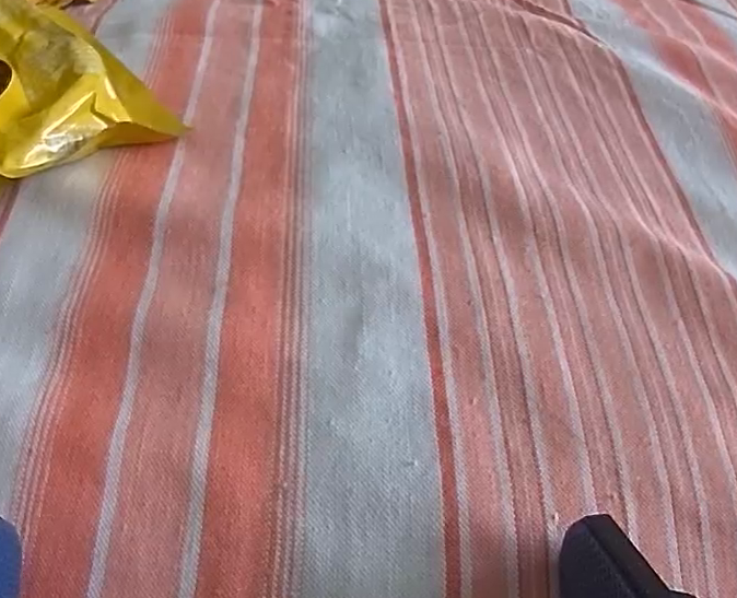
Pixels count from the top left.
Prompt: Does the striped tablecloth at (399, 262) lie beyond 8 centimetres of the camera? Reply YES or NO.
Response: YES

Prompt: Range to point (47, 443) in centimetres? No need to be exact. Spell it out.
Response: Twelve centimetres

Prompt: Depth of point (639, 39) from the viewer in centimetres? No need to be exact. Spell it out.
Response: Twenty-four centimetres

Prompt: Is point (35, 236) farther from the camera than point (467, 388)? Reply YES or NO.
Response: YES

